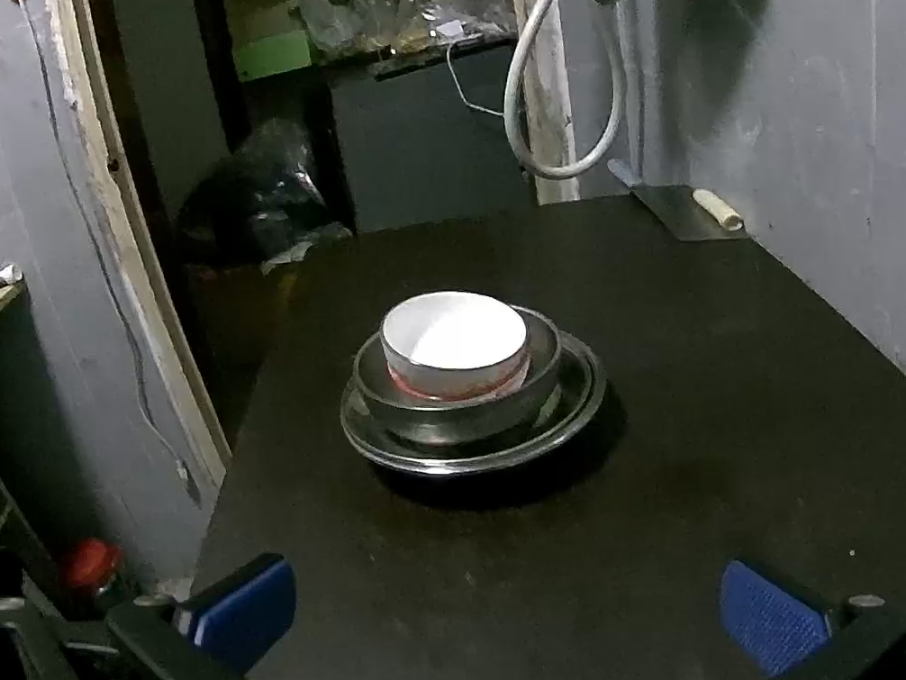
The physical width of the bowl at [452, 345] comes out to 8.3 cm.
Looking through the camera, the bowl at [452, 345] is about 38.7 cm away.
